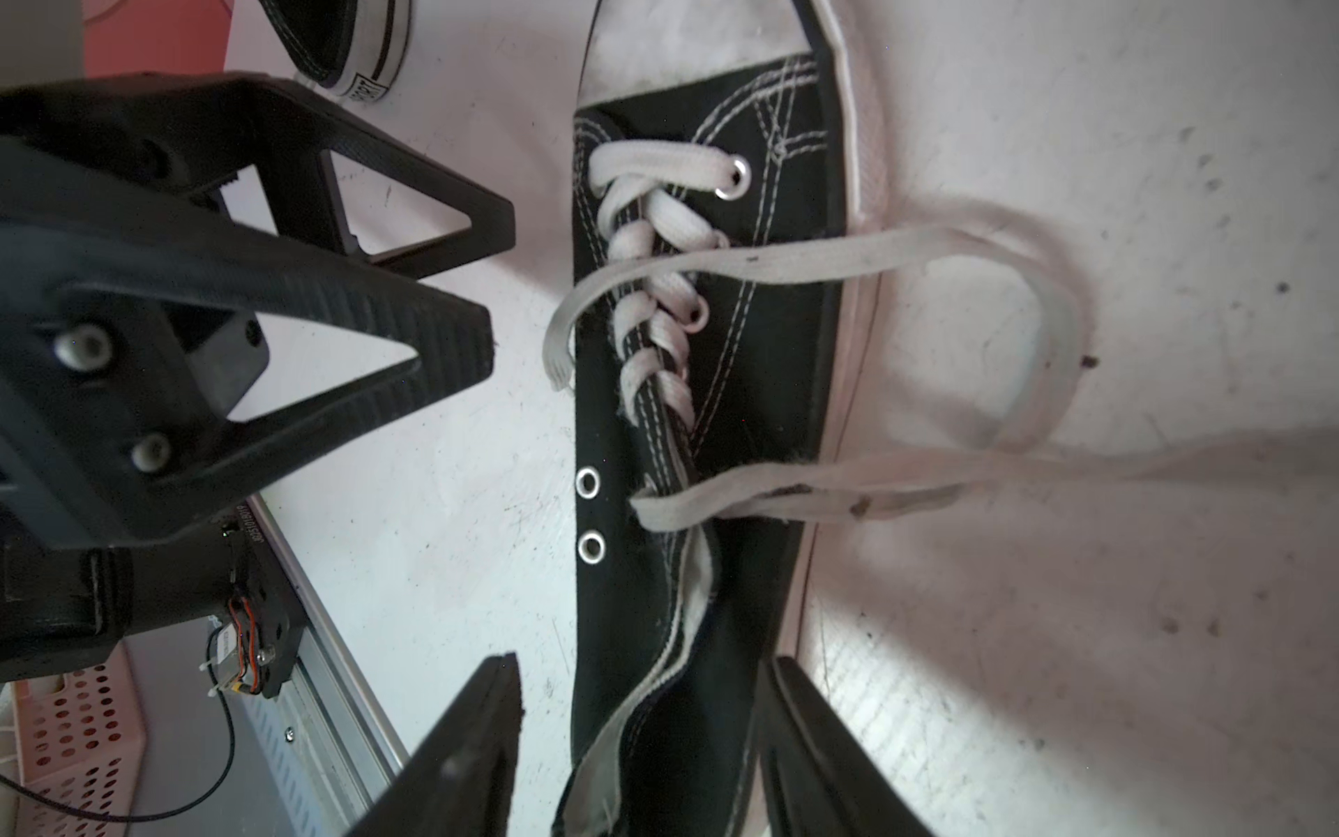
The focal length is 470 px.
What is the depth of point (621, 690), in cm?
14.1
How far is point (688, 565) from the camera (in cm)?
12.8
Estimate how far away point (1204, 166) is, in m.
0.094
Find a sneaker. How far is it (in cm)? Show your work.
Position in the image: (732, 251)
Endpoints: (576, 418), (1052, 418)
Apparent span = 1052 - 576 = 476 px
True span ≈ 12.0 cm
Distance from the camera = focal length · true span / apparent span = 470 · 12.0 / 476 = 11.8 cm
